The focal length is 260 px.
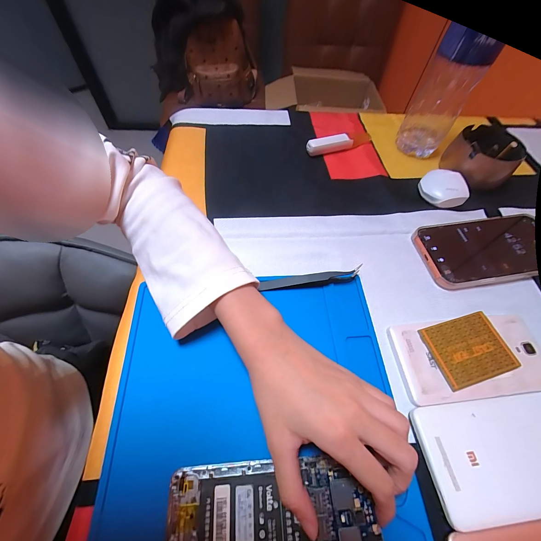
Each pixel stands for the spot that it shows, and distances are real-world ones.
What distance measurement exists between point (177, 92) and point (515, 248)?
1.12m

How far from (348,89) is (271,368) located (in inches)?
44.87

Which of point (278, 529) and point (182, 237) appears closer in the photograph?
point (278, 529)

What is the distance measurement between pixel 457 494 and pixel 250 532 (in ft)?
0.48

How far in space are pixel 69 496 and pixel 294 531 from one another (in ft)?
0.81

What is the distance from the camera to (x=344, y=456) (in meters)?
0.16

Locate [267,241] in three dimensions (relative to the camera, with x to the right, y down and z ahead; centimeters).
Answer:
(-0.3, -3.3, 30.4)

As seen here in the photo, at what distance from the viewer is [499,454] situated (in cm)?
20.1

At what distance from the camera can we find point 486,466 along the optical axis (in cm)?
19.6

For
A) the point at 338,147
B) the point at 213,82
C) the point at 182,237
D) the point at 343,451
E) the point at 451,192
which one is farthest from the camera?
the point at 213,82

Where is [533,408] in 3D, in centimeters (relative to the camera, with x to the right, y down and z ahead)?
(22.2, 11.7, 22.1)

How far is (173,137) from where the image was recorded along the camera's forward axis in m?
0.43

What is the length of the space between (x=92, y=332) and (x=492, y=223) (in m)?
0.65

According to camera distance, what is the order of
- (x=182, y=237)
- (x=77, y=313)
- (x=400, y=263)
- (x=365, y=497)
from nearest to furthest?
(x=365, y=497), (x=182, y=237), (x=400, y=263), (x=77, y=313)

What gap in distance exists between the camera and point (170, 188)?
0.873ft

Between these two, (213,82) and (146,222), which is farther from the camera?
(213,82)

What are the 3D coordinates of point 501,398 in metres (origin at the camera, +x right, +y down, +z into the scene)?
(0.197, 0.110, 0.224)

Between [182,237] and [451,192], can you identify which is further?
[451,192]

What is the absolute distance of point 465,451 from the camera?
201 millimetres

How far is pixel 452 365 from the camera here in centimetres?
23.4

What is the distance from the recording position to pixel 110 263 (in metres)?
0.44

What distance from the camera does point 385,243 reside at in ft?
1.03

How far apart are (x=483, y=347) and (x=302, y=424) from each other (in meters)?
0.19
